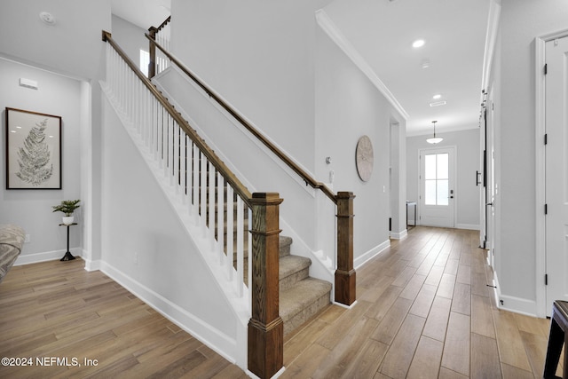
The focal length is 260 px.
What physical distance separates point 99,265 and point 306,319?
2918 mm

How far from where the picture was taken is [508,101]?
2283 millimetres

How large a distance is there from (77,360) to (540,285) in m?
3.52

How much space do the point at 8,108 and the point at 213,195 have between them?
385cm

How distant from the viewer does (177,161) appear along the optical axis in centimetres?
221

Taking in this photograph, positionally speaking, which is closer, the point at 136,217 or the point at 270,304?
the point at 270,304

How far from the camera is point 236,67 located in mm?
3266

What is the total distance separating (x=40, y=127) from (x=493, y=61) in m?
6.07

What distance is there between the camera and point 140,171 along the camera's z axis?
261cm

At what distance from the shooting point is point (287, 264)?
2434mm

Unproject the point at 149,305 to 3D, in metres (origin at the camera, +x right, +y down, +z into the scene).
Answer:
(-1.25, 1.08, 2.39)

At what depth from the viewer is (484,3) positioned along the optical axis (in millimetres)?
2547

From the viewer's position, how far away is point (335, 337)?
1876mm

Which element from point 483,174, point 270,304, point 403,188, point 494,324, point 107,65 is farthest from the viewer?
point 403,188

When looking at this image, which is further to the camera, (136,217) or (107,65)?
(107,65)

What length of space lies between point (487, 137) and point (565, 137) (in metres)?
1.90

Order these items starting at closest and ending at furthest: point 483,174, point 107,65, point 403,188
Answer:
point 107,65 < point 483,174 < point 403,188

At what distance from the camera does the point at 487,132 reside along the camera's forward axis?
3.76 metres

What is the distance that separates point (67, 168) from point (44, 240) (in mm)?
1136

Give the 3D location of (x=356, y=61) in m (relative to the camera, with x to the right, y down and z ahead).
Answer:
(1.01, -1.78, 3.58)

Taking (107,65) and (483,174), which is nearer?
(107,65)

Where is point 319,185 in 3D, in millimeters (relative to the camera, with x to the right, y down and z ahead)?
(342, -35, 2502)

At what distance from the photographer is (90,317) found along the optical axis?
7.16ft
